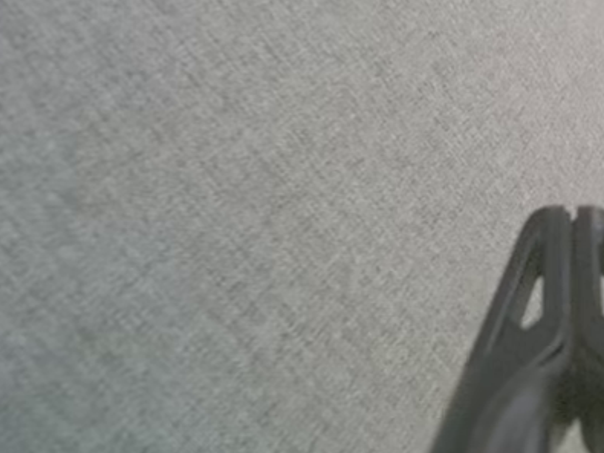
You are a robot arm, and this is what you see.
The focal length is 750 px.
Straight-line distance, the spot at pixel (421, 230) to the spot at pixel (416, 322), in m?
0.024m
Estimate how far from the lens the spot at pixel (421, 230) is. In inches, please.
7.4in
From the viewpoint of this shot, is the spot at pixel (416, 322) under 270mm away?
yes
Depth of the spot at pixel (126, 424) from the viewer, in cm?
13.6cm
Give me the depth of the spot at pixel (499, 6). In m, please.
0.250m
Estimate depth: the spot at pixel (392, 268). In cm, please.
17.7cm
